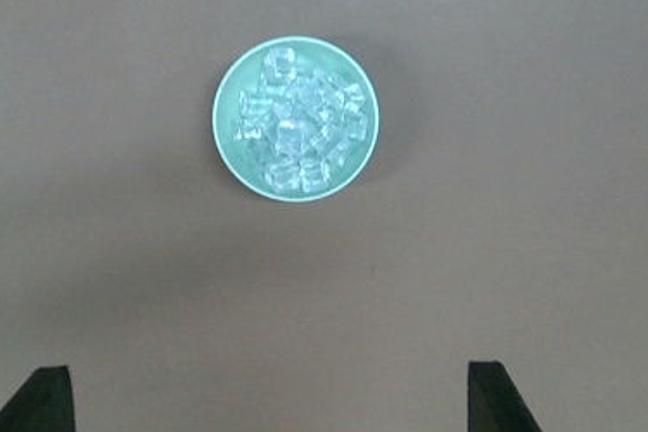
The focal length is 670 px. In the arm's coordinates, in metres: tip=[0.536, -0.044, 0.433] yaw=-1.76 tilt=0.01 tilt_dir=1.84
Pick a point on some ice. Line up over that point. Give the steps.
Ice: at (298, 128)
Spot straight below the gripper: (302, 146)
Offset right in the picture ≈ -0.004 m
Offset up in the picture ≈ 0.016 m
Picture right, in the arm's axes = (cos(yaw), sin(yaw)) = (cos(-1.76), sin(-1.76)) = (-0.188, -0.982)
Picture up, in the arm's axes = (-sin(yaw), cos(yaw)) = (0.982, -0.188)
Move = offset right × picture right + offset up × picture up = -0.004 × (-0.188, -0.982) + 0.016 × (0.982, -0.188) = (0.016, 0.001) m
Goal = tip + move = (0.536, -0.044) + (0.016, 0.001) = (0.552, -0.043) m
Length of the move = √(0.016² + 0.001²) = 0.016 m
Already lined up (within 0.02 m)? 0.016 < 0.02, so yes
